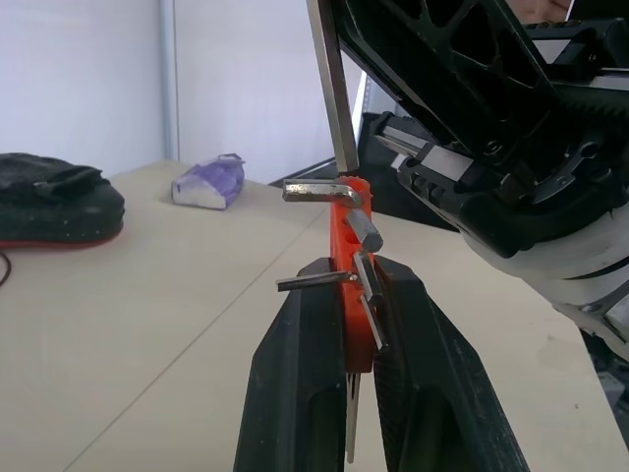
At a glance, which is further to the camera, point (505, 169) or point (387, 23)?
point (505, 169)

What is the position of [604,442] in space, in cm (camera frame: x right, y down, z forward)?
(24.5, 17.5, 32.5)

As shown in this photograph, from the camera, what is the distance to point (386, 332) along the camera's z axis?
7.0cm

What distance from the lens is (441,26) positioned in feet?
0.245

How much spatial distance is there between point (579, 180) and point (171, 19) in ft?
3.907

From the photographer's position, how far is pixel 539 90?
87 millimetres

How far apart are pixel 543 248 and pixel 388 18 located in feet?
0.256

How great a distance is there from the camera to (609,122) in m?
0.086

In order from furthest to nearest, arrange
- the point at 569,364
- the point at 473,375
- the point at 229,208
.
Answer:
the point at 229,208
the point at 569,364
the point at 473,375

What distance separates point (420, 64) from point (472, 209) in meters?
0.040

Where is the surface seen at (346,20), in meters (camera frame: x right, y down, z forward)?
(0.006, -0.040, 0.072)

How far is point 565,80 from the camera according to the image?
9.3cm

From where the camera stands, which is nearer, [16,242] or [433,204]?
[433,204]

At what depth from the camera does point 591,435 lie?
331 millimetres

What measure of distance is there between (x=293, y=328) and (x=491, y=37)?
7.0 centimetres

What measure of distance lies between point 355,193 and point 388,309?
0.088 ft

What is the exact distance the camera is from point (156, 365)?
0.342 meters

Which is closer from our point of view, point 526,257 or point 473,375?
point 473,375

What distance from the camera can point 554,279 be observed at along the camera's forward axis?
13.3 cm

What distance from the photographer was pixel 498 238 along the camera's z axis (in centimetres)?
10.5

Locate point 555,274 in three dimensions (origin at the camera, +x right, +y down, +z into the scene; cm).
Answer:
(7.7, 1.2, 12.3)

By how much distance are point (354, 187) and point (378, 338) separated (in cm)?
3.5

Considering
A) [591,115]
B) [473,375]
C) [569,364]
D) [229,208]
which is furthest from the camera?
[229,208]
